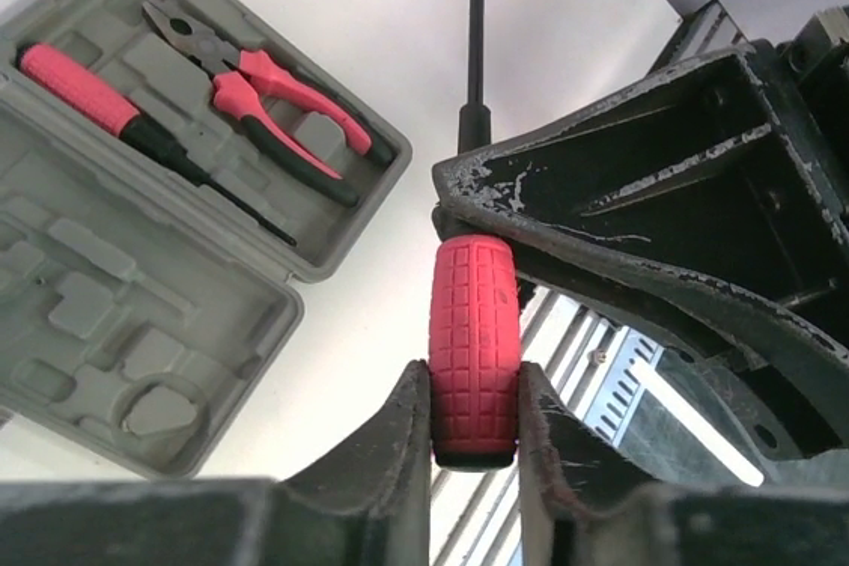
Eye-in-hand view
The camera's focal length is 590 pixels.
Is the red handle located at (x=473, y=330) under 40 mm across?
A. Yes B. No
A

does moving the pliers located at (x=243, y=74) to the red handle located at (x=473, y=330) mean bringing it closer to the camera or farther from the camera?
A. closer B. farther
A

In image coordinates, is the screwdriver located at (x=82, y=89) located right or left of the pliers located at (x=243, y=74)?
A. left B. right
A

In the photo, is the pliers located at (x=243, y=74) further right or further left than the red handle located at (x=473, y=330)?
A. left B. right
A

